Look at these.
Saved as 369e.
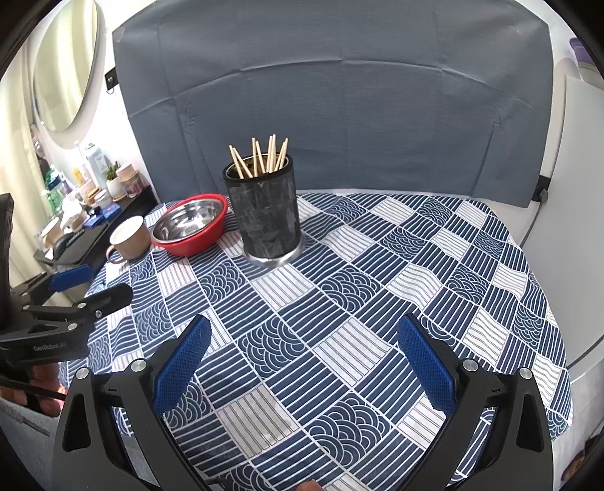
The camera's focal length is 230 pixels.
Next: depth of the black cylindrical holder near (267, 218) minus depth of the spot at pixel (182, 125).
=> -0.129 meters.
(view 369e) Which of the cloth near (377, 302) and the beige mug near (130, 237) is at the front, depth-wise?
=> The cloth.
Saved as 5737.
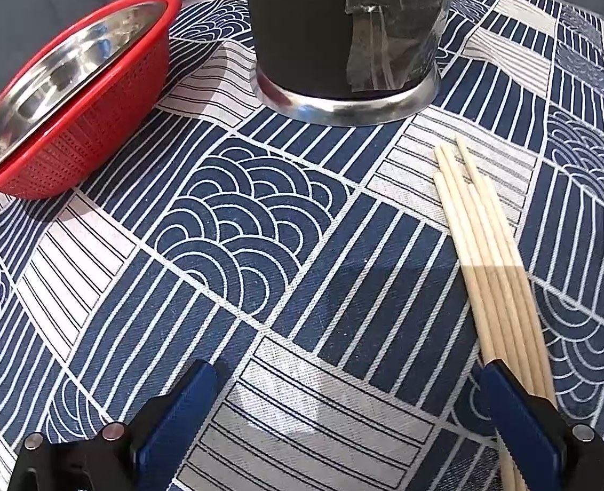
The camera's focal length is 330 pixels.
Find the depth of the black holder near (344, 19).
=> 0.110 meters.
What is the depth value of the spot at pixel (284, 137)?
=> 0.163 meters.
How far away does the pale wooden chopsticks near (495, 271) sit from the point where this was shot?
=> 0.120 meters.
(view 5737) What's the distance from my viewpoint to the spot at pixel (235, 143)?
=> 0.164 meters.
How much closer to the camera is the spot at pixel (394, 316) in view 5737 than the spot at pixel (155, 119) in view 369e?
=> 0.330 meters.
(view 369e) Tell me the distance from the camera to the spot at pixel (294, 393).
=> 0.238 meters.
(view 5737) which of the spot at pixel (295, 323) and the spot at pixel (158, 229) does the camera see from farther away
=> The spot at pixel (158, 229).
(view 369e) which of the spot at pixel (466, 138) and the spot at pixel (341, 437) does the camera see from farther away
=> The spot at pixel (466, 138).
